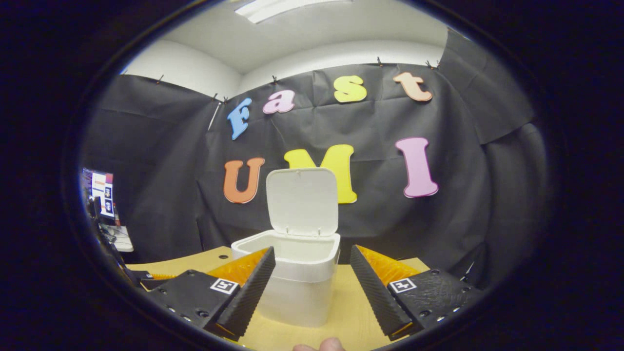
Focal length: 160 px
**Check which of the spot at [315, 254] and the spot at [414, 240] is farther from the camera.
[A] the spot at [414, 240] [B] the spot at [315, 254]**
A

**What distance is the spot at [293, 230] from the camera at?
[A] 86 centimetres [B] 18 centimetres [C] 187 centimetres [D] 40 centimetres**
D

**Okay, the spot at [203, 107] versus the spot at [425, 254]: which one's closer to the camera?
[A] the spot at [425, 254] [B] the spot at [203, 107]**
A

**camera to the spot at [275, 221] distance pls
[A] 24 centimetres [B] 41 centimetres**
B

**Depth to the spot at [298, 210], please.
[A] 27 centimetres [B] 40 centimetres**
B

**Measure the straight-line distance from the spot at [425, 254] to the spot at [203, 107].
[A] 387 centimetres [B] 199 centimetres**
B

